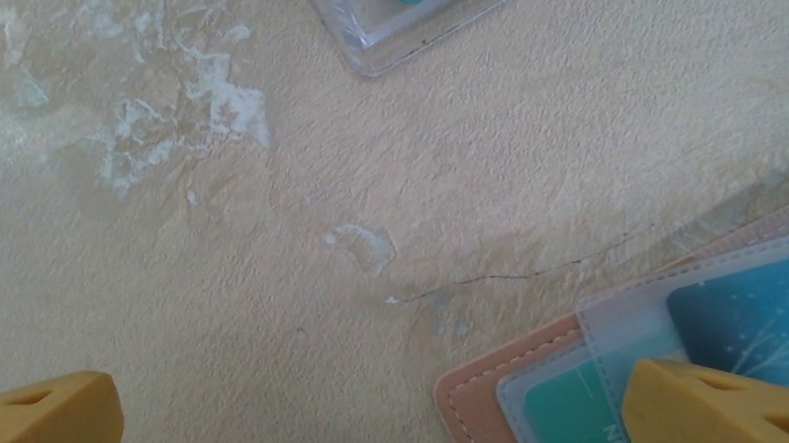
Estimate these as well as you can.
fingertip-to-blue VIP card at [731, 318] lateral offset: right by 7 centimeters
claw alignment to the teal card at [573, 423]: right by 4 centimeters, then down by 1 centimeter
